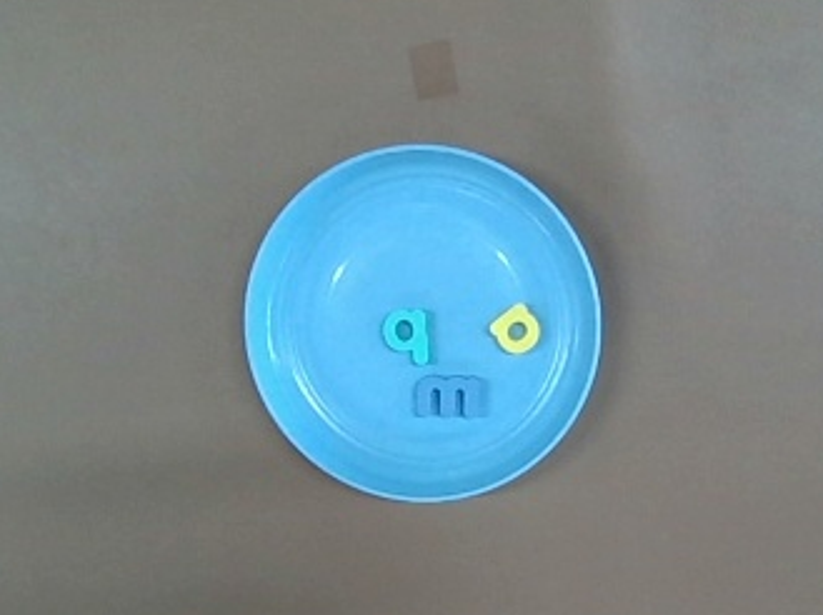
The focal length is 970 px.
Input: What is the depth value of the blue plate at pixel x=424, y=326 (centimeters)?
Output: 55.3 centimeters
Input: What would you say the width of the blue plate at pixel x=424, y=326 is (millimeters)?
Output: 197 millimeters
